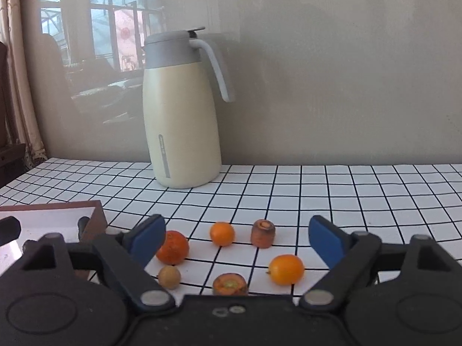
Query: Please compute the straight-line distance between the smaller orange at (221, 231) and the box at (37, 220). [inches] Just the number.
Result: 12.5
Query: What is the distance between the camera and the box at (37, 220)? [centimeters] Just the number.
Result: 36.7
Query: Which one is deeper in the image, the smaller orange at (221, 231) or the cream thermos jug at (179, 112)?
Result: cream thermos jug
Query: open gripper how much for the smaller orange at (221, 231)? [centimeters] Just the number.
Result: 3.1
